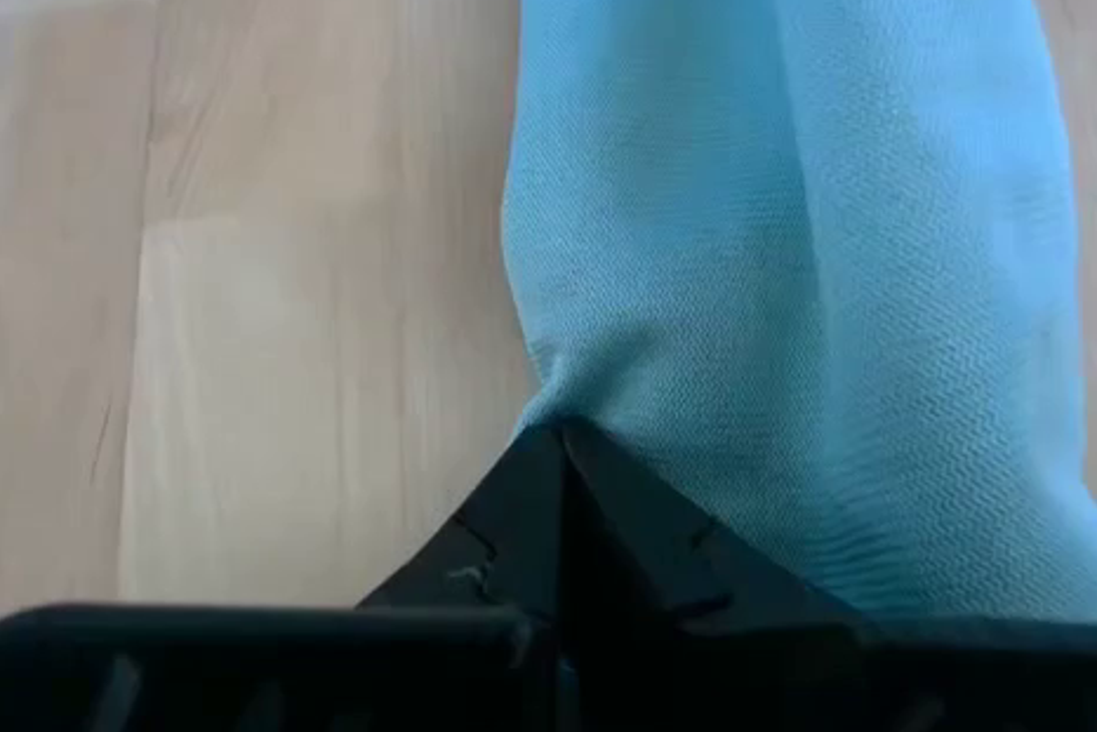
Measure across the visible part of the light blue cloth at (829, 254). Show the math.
Real size ~ 7.5 cm
Edge pixels: (507, 254), (1074, 254)
Size in pixels = 1074 - 507 = 567 px
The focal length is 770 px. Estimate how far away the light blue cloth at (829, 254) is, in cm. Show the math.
Depth = focal length * real size / size in pixels = 770 * 7.5 / 567 = 10.2 cm
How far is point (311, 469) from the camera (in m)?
0.118
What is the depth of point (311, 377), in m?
0.122
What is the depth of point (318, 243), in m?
0.127
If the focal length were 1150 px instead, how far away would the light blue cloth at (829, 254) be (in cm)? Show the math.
Depth = focal length * real size / size in pixels = 1150 * 7.5 / 567 = 15.2 cm
